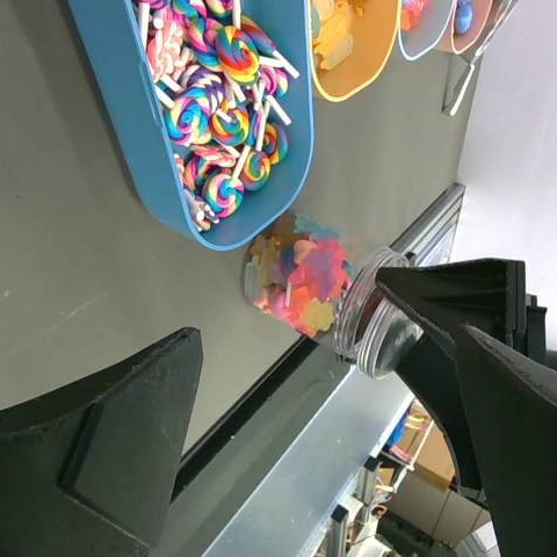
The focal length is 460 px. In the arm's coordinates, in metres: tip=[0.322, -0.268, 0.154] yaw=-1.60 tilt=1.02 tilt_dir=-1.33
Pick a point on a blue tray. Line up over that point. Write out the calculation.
Blue tray: pixel (107, 23)
Spot straight below the gripper: (77, 225)
Error right in the image ≈ 0.020 m
Error up in the image ≈ 0.084 m
Image right, in the arm's axes = (cos(yaw), sin(yaw)) = (cos(-1.60), sin(-1.60)) = (-0.029, -1.000)
Image up, in the arm's axes = (-sin(yaw), cos(yaw)) = (1.000, -0.029)
Move = error right × image right + error up × image up = 0.020 × (-0.029, -1.000) + 0.084 × (1.000, -0.029) = (0.083, -0.022) m
Target = tip + move = (0.322, -0.268) + (0.083, -0.022) = (0.405, -0.290) m
Distance to move = √(0.083² + (-0.022)²) = 0.086 m
Already lined up (within 0.02 m)? 0.086 ≥ 0.02, so no
